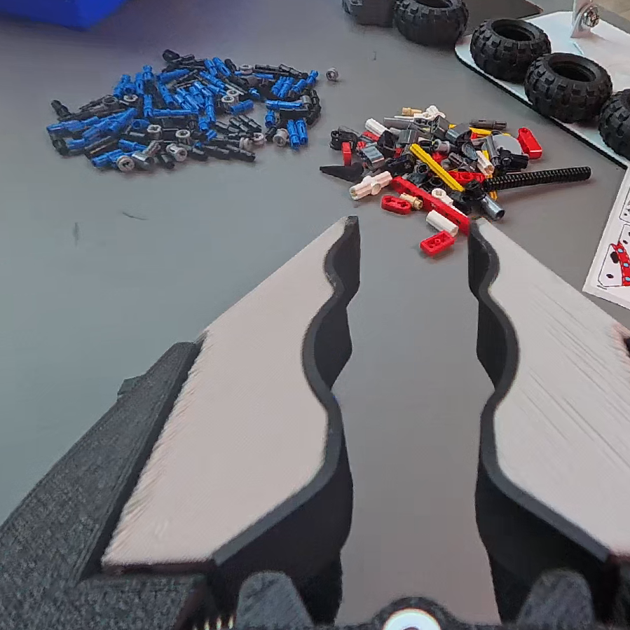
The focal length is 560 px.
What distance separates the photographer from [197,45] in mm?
392

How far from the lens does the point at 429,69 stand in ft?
1.248

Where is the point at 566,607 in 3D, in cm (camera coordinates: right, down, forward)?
(2.6, 3.0, 5.6)

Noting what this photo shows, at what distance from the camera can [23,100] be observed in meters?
0.345

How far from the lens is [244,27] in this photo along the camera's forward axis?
413 millimetres

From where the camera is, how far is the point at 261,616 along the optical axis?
0.061 metres

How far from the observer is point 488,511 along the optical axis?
0.074m

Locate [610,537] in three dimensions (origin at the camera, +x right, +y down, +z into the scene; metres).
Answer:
(0.034, 0.025, 0.061)

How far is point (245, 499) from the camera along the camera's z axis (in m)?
0.073

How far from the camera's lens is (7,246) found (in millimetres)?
273

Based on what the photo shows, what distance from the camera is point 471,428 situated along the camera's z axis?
0.209 m

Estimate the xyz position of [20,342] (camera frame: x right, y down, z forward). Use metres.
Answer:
(-0.106, 0.009, 0.240)
